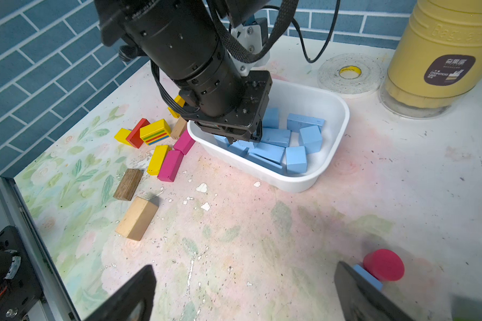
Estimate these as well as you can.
To point right at the white tub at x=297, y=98, I need to shift 100 mm right and 44 mm up.
The arm's lateral step to align the jaws with the block at x=132, y=226 is 174 mm left.
The Euclidean distance from the gripper fingertips to the blue cube at x=310, y=137 is 248 mm.
Compared with the jaws, the red cylinder is off to the right.
To be level with the red cylinder, the gripper must still advance 72 mm.
In the gripper's forward direction, the gap from the tips to the white tub measures 281 mm.
